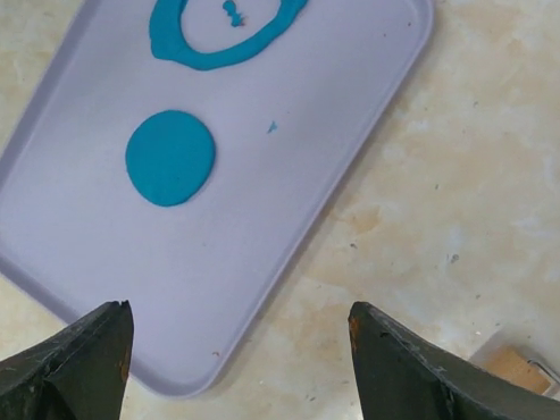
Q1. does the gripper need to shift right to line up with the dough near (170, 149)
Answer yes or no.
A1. No.

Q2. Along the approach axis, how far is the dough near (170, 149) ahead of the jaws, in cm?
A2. 18 centimetres.

